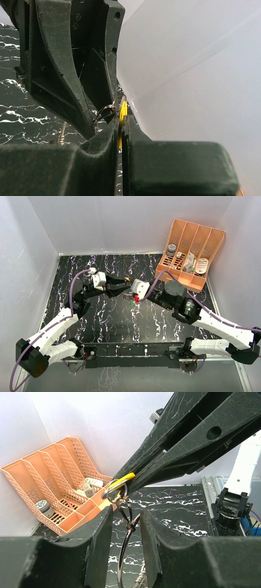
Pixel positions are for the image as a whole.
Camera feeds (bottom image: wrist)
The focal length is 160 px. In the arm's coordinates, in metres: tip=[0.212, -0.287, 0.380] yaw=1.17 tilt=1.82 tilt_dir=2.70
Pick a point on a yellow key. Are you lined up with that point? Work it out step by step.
Yellow key: pixel (123, 478)
Where the gripper would land, going straight down: (125, 511)
Error right in the image ≈ 0.004 m
Error up in the image ≈ 0.003 m
Image right, in the arm's axes = (cos(yaw), sin(yaw)) = (cos(1.17), sin(1.17)) = (0.390, 0.921)
Image up, in the arm's axes = (-sin(yaw), cos(yaw)) = (-0.921, 0.390)
Move = error right * image right + error up * image up = 0.004 * (0.390, 0.921) + 0.003 * (-0.921, 0.390) = (-0.001, 0.005) m
Target = tip + move = (0.212, -0.287) + (-0.001, 0.005) = (0.211, -0.282) m
Length of the move = sqrt((-0.001)^2 + 0.005^2) = 0.005 m
Lined up (within 0.02 m)? 0.005 < 0.02, so yes
